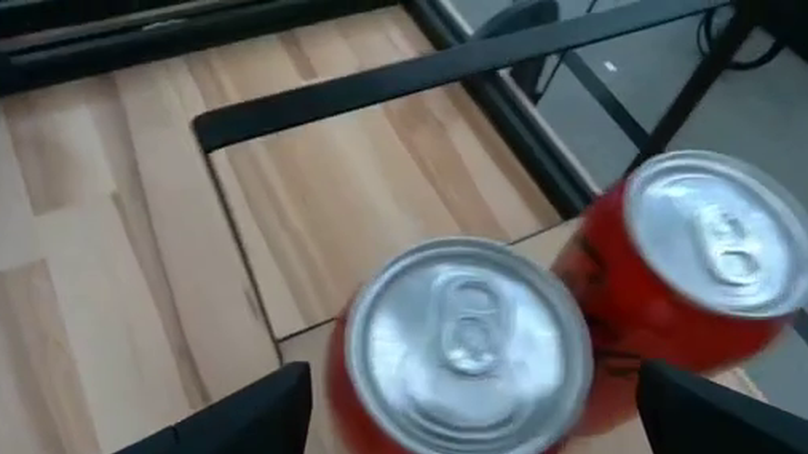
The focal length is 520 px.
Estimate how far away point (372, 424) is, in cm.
10.6
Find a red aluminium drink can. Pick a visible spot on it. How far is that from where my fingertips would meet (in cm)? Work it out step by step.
Where the fingertips would meet: pixel (482, 378), depth ≈ 10.9 cm
Red aluminium drink can: pixel (689, 264), depth ≈ 13.3 cm
Forward = object depth - fingertip depth = 13.3 - 10.9 = 2.4 cm
Right of the fingertips ≈ 5.6 cm
Down from the fingertips ≈ -2.5 cm
Total distance = √(forward² + right² + down²) = √(2.4² + 5.6² + (-2.5)²) = 6.6 cm
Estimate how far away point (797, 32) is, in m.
1.816
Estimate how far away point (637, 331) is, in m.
0.145
